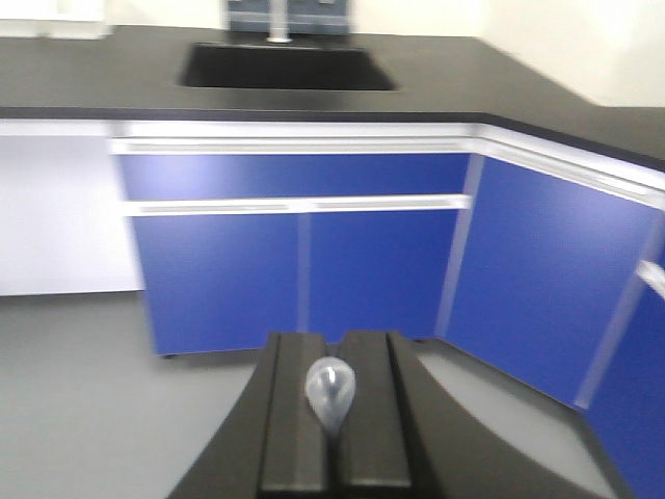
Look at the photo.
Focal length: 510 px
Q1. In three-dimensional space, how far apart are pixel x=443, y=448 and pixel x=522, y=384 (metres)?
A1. Just about 1.445m.

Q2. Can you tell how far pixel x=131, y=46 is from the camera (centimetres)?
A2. Close to 137.1cm.

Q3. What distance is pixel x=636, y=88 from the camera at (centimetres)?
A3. It's about 119.4cm away.

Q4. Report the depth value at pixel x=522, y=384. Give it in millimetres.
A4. About 1382mm from the camera.

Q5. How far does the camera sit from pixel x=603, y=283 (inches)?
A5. It's about 41.8in away.

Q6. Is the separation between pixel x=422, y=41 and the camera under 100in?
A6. Yes

